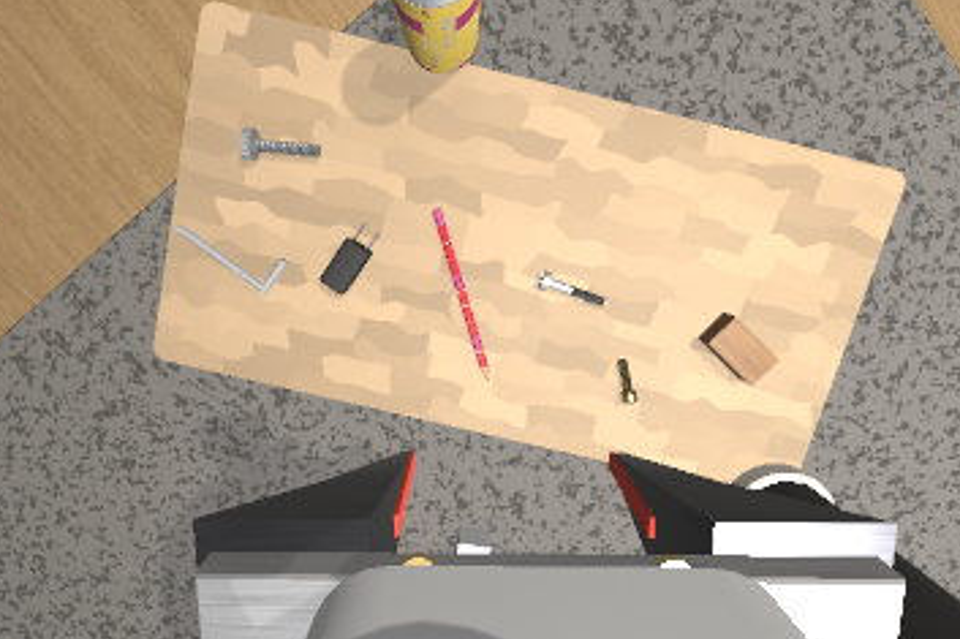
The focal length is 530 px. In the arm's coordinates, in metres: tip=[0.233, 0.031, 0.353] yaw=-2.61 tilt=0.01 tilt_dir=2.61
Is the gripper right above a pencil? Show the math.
Pencil: at (460, 292)
Spot straight below the gripper: (480, 293)
Gap right in the image ~ -0.016 m
Gap up in the image ~ 0.002 m
Image right, in the arm's axes = (cos(yaw), sin(yaw)) = (cos(-2.61), sin(-2.61)) = (-0.862, -0.507)
Image up, in the arm's axes = (-sin(yaw), cos(yaw)) = (0.507, -0.862)
Move = gap right * image right + gap up * image up = -0.016 * (-0.862, -0.507) + 0.002 * (0.507, -0.862) = (0.015, 0.006) m
New position = tip + move = (0.233, 0.031) + (0.015, 0.006) = (0.248, 0.037) m
Length of the move = sqrt(0.015**2 + 0.006**2) = 0.016 m
Lined up (within 0.02 m)? 0.016 < 0.02, so yes
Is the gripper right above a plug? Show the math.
Plug: at (346, 265)
Spot straight below the gripper: (480, 293)
Gap right in the image ~ -0.104 m
Gap up in the image ~ 0.025 m
Image right, in the arm's axes = (cos(yaw), sin(yaw)) = (cos(-2.61), sin(-2.61)) = (-0.862, -0.507)
Image up, in the arm's axes = (-sin(yaw), cos(yaw)) = (0.507, -0.862)
Move = gap right * image right + gap up * image up = -0.104 * (-0.862, -0.507) + 0.025 * (0.507, -0.862) = (0.102, 0.031) m
New position = tip + move = (0.233, 0.031) + (0.102, 0.031) = (0.335, 0.062) m
Length of the move = sqrt(0.102**2 + 0.031**2) = 0.107 m
Lined up (within 0.02 m)? 0.107 >= 0.02, so no
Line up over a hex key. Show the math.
Hex key: at (235, 267)
Spot straight below the gripper: (480, 293)
Gap right in the image ~ -0.196 m
Gap up in the image ~ 0.022 m
Image right, in the arm's axes = (cos(yaw), sin(yaw)) = (cos(-2.61), sin(-2.61)) = (-0.862, -0.507)
Image up, in the arm's axes = (-sin(yaw), cos(yaw)) = (0.507, -0.862)
Move = gap right * image right + gap up * image up = -0.196 * (-0.862, -0.507) + 0.022 * (0.507, -0.862) = (0.180, 0.080) m
New position = tip + move = (0.233, 0.031) + (0.180, 0.080) = (0.413, 0.111) m
Length of the move = sqrt(0.180**2 + 0.080**2) = 0.197 m
Lined up before the move (within 0.02 m)? 0.197 >= 0.02, so no
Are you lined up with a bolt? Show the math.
Bolt: at (569, 289)
Spot straight below the gripper: (480, 293)
Gap right in the image ~ 0.070 m
Gap up in the image ~ 0.005 m
Image right, in the arm's axes = (cos(yaw), sin(yaw)) = (cos(-2.61), sin(-2.61)) = (-0.862, -0.507)
Image up, in the arm's axes = (-sin(yaw), cos(yaw)) = (0.507, -0.862)
Move = gap right * image right + gap up * image up = 0.070 * (-0.862, -0.507) + 0.005 * (0.507, -0.862) = (-0.058, -0.040) m
New position = tip + move = (0.233, 0.031) + (-0.058, -0.040) = (0.175, -0.009) m
Length of the move = sqrt((-0.058)**2 + (-0.040)**2) = 0.070 m
Lined up (within 0.02 m)? 0.070 >= 0.02, so no
